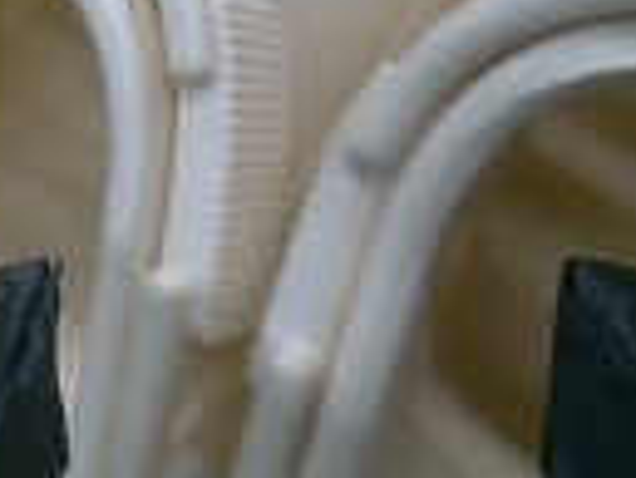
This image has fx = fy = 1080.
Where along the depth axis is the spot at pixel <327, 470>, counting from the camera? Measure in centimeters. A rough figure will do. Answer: Depth: 11 cm.
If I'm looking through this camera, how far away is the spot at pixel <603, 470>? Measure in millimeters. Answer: Depth: 92 mm.
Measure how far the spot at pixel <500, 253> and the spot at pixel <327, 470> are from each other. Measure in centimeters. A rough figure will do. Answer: Close to 8 cm.
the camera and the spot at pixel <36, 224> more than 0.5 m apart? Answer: no
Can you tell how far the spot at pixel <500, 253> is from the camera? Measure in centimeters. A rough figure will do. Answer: It's 18 cm away.
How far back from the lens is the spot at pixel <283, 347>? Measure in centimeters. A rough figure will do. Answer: Approximately 11 cm.
